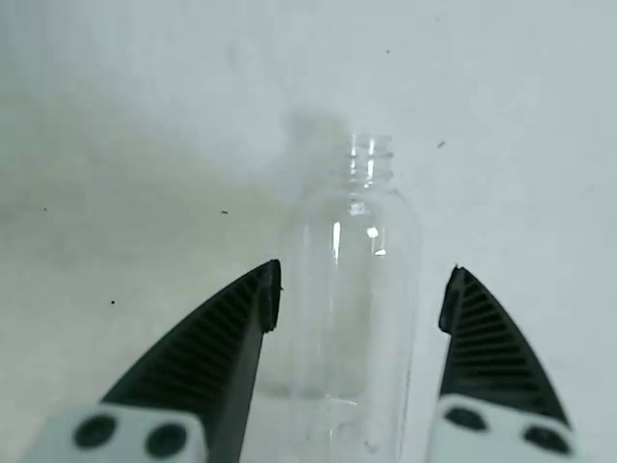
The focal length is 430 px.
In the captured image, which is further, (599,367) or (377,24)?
(599,367)

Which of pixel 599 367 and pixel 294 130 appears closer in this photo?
pixel 294 130

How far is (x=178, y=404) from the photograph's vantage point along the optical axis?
81mm

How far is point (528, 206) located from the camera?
15.6 centimetres

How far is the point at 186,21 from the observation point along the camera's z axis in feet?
0.44

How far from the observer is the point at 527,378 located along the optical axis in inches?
3.43

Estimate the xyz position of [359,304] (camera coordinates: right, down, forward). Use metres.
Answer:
(0.015, 0.027, 0.161)

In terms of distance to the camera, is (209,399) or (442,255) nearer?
(209,399)

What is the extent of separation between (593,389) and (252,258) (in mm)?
150

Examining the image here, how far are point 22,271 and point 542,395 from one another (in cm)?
16.1

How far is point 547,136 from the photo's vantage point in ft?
0.49

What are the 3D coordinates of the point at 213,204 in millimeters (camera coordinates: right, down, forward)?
(-36, -10, 149)

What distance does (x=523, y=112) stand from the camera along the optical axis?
0.15m

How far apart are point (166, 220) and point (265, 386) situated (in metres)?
0.07

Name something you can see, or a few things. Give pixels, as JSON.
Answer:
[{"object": "uncapped clear bottle", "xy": [353, 289]}]

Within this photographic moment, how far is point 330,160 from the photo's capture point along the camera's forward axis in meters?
0.15

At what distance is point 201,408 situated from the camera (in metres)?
0.08

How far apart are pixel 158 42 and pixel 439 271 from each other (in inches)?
4.80
